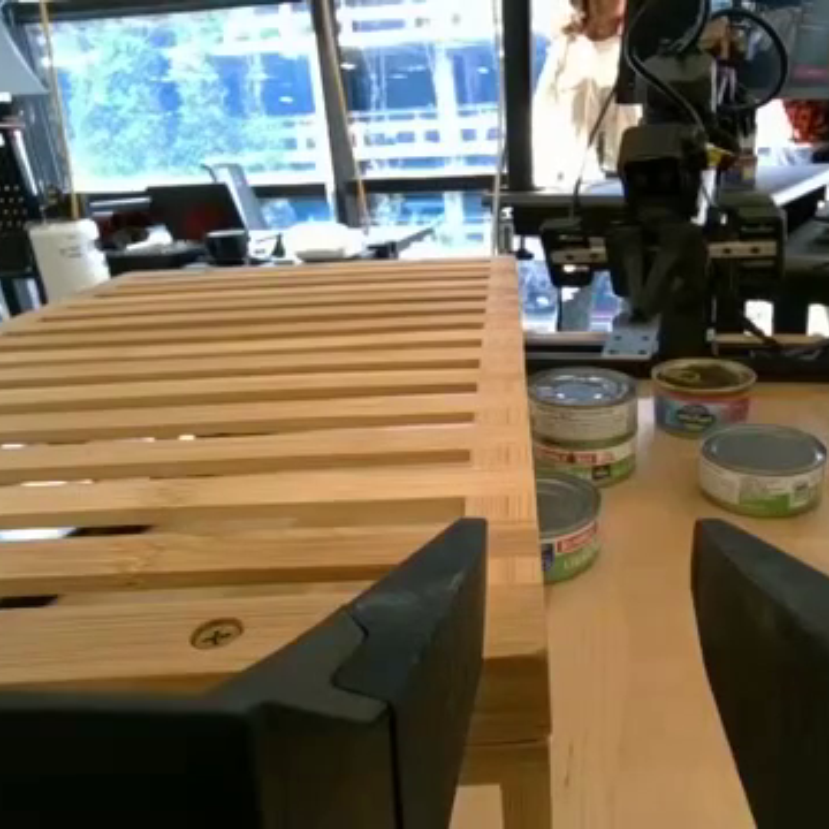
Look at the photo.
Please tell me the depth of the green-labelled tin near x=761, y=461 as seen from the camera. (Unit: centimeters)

48.7 cm or so.

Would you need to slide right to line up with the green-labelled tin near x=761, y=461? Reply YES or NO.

YES.

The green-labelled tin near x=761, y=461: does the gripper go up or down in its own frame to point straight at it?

You'd move down.

